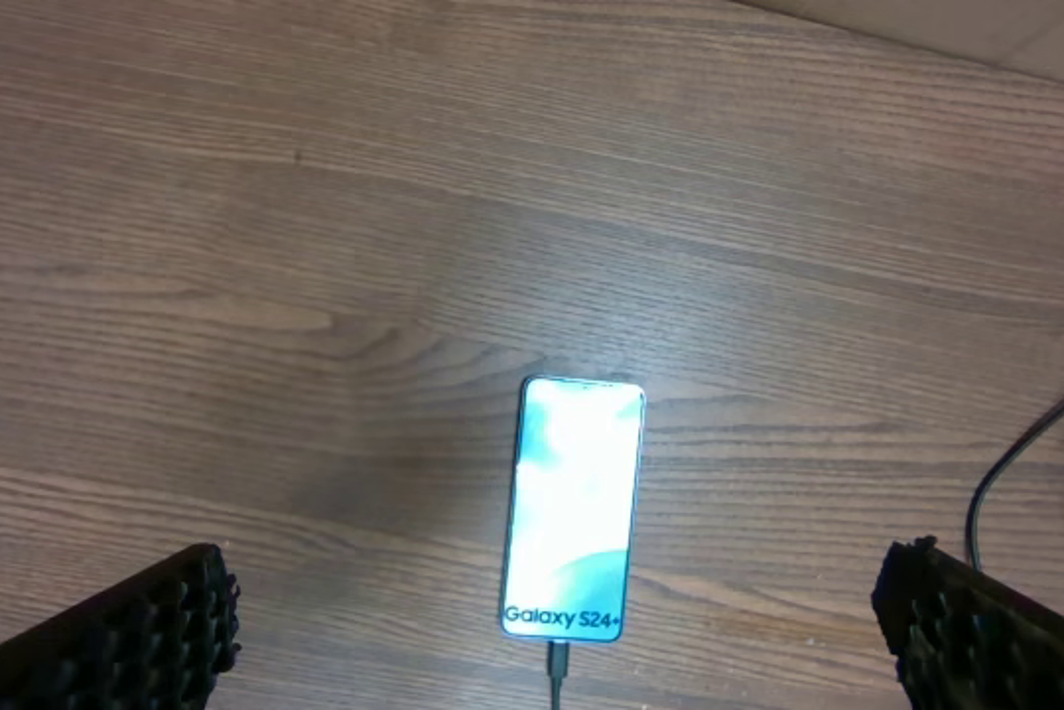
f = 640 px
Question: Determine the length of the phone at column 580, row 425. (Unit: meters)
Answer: 0.157 meters

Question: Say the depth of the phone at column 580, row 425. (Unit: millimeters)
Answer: 392 millimeters

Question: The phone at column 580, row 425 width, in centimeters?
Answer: 7.6 centimeters

